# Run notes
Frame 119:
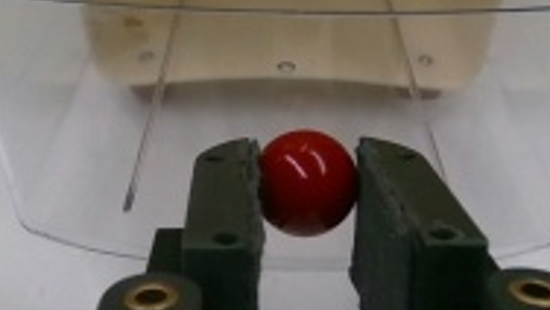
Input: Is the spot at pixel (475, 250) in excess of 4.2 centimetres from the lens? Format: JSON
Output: {"result": true}
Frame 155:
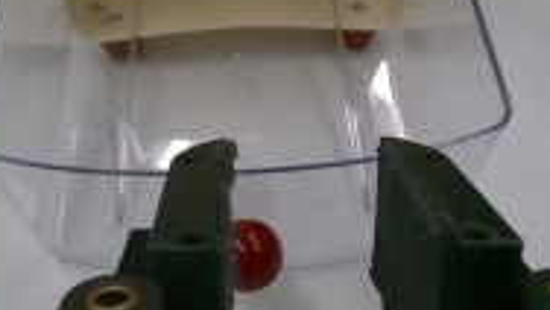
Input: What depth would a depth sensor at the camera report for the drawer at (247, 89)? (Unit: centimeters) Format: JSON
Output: {"result_cm": 24.2}
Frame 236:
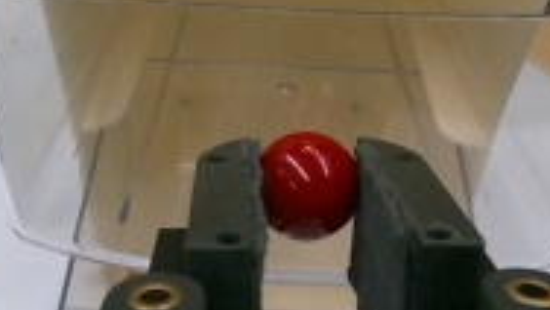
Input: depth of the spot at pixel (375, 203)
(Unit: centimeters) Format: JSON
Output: {"result_cm": 9.2}
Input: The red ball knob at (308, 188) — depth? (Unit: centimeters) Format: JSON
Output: {"result_cm": 10.2}
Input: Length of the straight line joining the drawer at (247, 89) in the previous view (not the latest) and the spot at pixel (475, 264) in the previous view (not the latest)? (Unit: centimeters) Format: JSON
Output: {"result_cm": 17.5}
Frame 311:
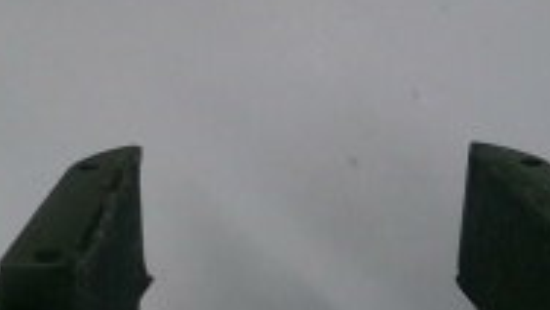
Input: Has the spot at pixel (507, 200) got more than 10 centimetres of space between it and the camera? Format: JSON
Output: {"result": false}
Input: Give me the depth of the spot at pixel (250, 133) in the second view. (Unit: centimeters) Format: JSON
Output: {"result_cm": 22.5}
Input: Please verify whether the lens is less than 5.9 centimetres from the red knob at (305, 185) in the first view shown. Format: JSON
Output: {"result": false}
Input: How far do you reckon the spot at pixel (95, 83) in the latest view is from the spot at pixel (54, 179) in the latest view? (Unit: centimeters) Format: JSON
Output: {"result_cm": 3.0}
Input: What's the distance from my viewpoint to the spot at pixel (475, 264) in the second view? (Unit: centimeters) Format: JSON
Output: {"result_cm": 7.4}
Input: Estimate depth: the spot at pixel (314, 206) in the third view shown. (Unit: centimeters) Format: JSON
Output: {"result_cm": 10.3}
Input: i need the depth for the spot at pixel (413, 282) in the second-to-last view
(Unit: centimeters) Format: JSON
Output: {"result_cm": 7.7}
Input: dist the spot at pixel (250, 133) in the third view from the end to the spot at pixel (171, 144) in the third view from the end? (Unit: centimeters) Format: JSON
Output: {"result_cm": 2.8}
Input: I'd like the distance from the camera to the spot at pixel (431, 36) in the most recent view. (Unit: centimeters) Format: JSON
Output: {"result_cm": 17.5}
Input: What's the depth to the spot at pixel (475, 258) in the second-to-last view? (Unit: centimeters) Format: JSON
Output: {"result_cm": 7.5}
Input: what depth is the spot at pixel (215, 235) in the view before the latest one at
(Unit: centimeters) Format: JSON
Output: {"result_cm": 7.6}
